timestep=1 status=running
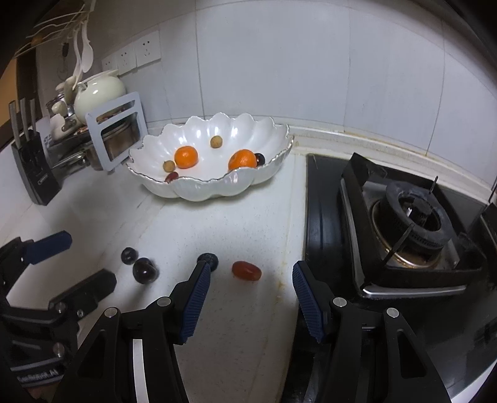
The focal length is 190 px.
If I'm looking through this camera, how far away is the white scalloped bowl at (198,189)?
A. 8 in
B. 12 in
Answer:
A.
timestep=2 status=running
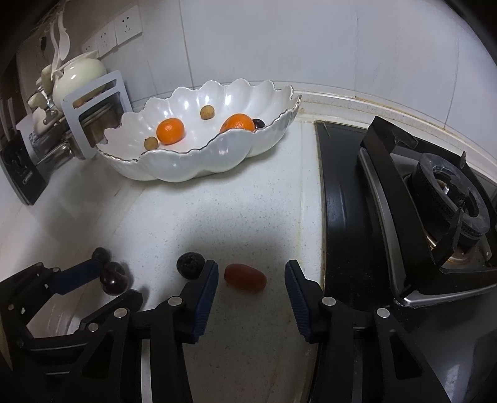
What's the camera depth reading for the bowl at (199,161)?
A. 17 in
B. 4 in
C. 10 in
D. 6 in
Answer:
D.
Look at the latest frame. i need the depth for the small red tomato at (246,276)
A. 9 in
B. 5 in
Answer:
B.
